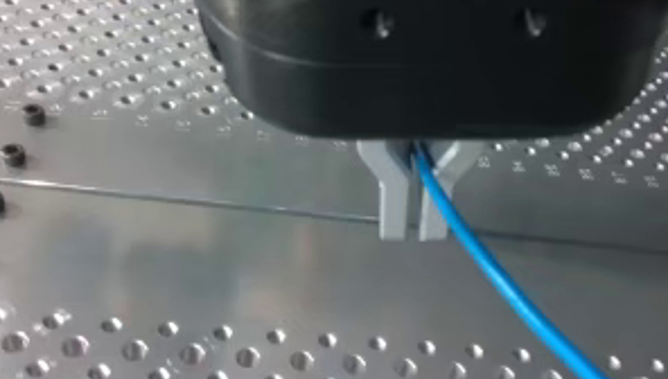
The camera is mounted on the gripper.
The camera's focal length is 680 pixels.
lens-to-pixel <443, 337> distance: 28 cm.
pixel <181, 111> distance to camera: 36 cm.
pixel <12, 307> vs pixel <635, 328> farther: Pixel <635, 328>.
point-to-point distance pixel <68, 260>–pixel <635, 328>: 24 cm.
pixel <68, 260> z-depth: 27 cm.
